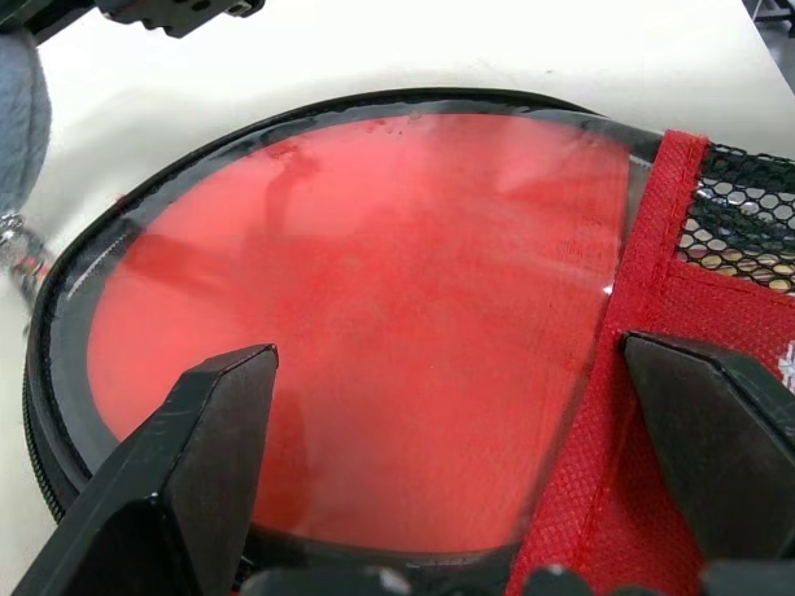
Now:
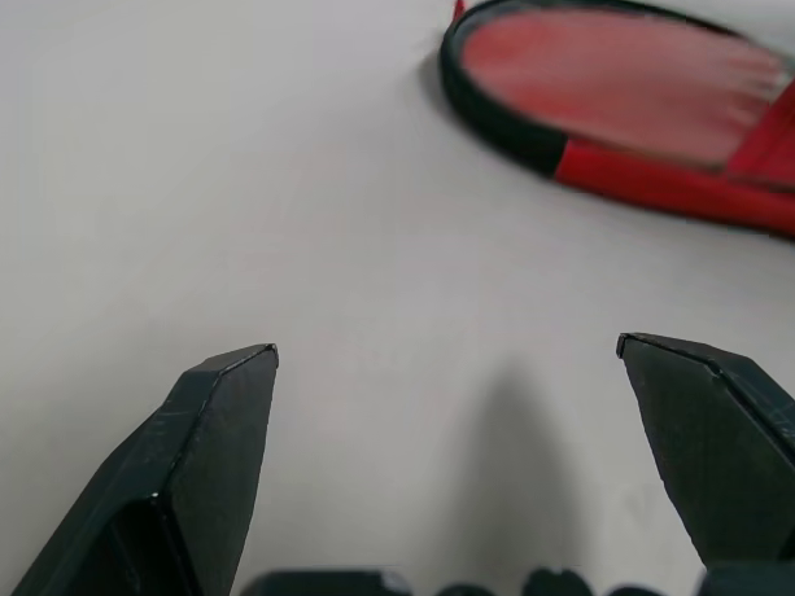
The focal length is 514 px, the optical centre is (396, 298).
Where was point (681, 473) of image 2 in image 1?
on the gripper
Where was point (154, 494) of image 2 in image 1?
on the gripper
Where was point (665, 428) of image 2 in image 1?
on the gripper
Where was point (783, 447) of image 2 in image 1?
on the gripper
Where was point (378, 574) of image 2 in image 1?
on the gripper
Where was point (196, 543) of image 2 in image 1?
on the gripper
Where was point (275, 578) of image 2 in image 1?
on the gripper
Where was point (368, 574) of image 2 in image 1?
on the gripper
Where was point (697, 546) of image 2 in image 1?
on the gripper
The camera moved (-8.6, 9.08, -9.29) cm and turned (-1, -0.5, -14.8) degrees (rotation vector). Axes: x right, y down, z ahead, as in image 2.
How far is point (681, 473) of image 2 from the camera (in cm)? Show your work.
Match in image 1: it moves with the camera, so can't triangulate
Depth ≈ 8.2 cm
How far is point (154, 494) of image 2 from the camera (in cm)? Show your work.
Match in image 1: it moves with the camera, so can't triangulate
Depth ≈ 5.8 cm
